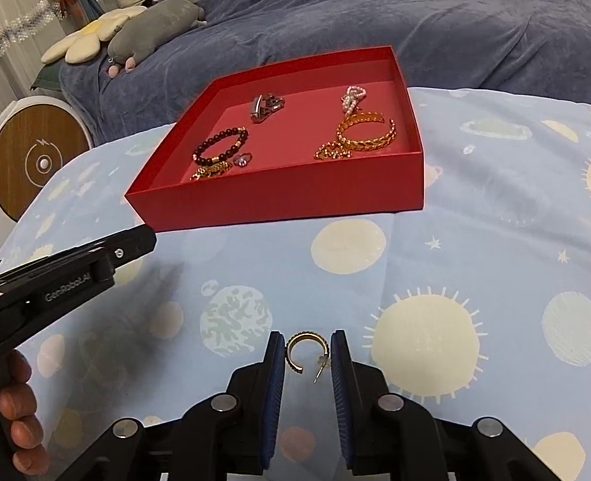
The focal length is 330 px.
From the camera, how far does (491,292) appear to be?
0.167 meters

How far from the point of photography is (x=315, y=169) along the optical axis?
0.208 metres

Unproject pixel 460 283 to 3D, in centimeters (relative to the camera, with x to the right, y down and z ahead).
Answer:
(9.9, 2.5, 17.8)

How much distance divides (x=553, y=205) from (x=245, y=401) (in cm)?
24.0

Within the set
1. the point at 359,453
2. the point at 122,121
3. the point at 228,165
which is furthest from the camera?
the point at 122,121

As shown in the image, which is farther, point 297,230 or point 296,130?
point 296,130

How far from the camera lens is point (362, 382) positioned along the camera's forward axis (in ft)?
0.276

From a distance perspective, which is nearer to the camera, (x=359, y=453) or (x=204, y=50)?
(x=359, y=453)

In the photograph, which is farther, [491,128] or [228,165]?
[228,165]

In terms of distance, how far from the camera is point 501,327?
152mm

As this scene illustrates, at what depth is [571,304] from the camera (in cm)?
14.3

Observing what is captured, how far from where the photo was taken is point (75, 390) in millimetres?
196

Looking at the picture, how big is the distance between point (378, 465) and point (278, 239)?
0.627 feet

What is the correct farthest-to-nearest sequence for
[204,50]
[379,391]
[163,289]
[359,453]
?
1. [204,50]
2. [163,289]
3. [379,391]
4. [359,453]

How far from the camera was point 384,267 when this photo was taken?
7.92 inches

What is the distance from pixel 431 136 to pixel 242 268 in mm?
199

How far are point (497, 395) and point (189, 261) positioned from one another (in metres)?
0.232

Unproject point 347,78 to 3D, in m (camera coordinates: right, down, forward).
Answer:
(0.064, -0.207, 0.377)

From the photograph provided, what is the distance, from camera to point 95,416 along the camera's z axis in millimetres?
178

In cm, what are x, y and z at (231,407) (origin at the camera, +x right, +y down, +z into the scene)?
(-1.6, 4.1, 7.2)

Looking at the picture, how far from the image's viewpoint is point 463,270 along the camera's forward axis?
0.183 m

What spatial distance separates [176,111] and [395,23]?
2.312ft

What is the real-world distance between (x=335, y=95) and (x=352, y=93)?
4.0 centimetres
